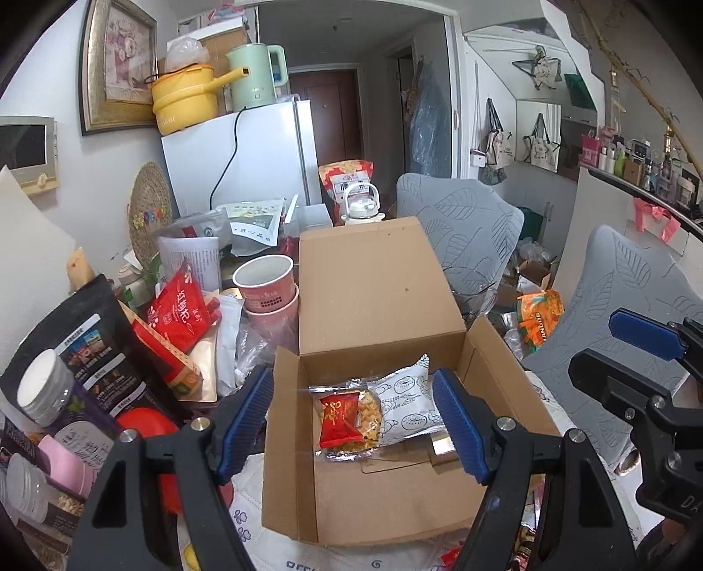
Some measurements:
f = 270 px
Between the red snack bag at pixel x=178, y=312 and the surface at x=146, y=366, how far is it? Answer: approx. 5.8 inches
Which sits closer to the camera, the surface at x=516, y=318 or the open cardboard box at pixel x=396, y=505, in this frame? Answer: the open cardboard box at pixel x=396, y=505
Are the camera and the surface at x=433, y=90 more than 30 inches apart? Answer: yep
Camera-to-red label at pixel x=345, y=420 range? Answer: approx. 11.4 inches
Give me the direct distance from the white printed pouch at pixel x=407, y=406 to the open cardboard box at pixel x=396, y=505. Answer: approx. 4.9 inches
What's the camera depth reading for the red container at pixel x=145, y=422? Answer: approx. 7.3 inches
